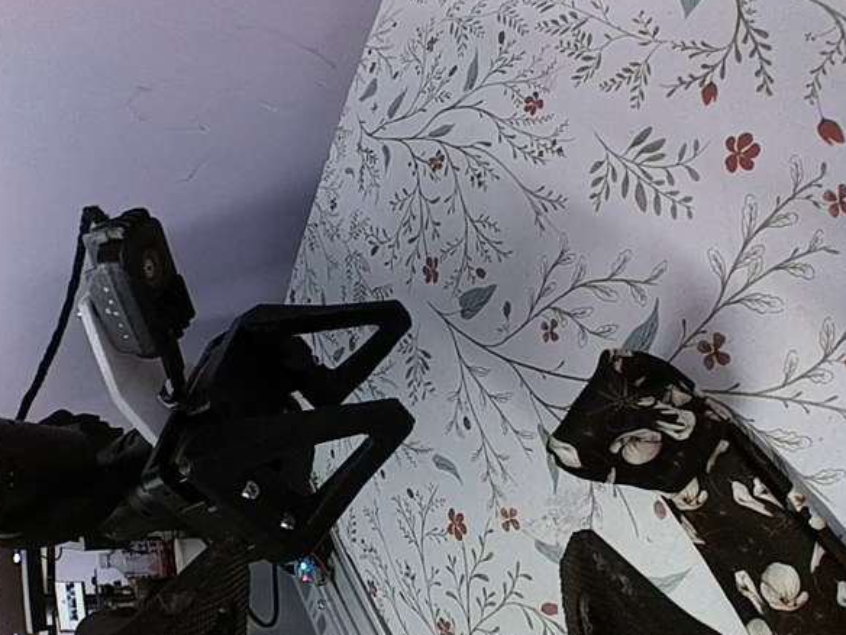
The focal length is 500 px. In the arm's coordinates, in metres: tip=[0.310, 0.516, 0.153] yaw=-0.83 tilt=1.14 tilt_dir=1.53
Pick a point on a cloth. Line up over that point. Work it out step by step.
Cloth: at (642, 428)
Going straight down, the gripper lands at: (667, 486)
Error right in the picture ≈ 0.004 m
Error up in the picture ≈ 0.022 m
Picture right, in the arm's axes = (cos(yaw), sin(yaw)) = (cos(-0.83), sin(-0.83)) = (0.675, -0.738)
Picture up, in the arm's axes = (-sin(yaw), cos(yaw)) = (0.738, 0.675)
Move = error right × picture right + error up × picture up = 0.004 × (0.675, -0.738) + 0.022 × (0.738, 0.675) = (0.019, 0.012) m
Target = tip + move = (0.310, 0.516) + (0.019, 0.012) = (0.329, 0.528) m
Length of the move = √(0.019² + 0.012²) = 0.022 m
Lined up to begin with (within 0.02 m)? 0.022 ≥ 0.02, so no
